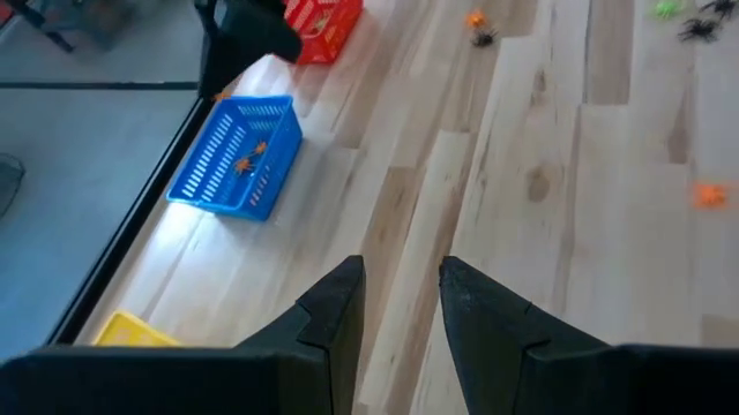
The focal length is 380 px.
How much reach is still needed along the approach axis to get level with the black spider decoration at (483, 39)? (in cm) Tell me briefly.

40.1 cm ahead.

How far must the end effector travel sideways and vertically to aim directly at the black spider decoration at (483, 39)? (in cm) Answer in a sentence.

Move 12.4 cm right and 9.7 cm up to align with the black spider decoration at (483, 39).

Tell me how far into the scene the yellow basket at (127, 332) sits, measured from the camera. (in cm) Tell me briefly.

Close to 36.9 cm.

Does reaching the yellow basket mean moving the hand left or right? Tell me briefly.

From what I can see, left.

